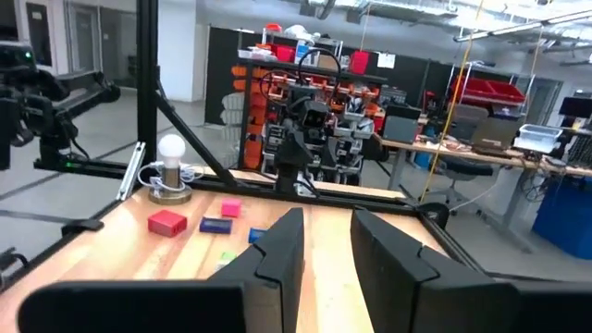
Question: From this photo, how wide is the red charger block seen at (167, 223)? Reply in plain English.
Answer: 67 millimetres or so.

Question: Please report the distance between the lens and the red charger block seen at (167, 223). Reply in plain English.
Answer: Approximately 555 millimetres.

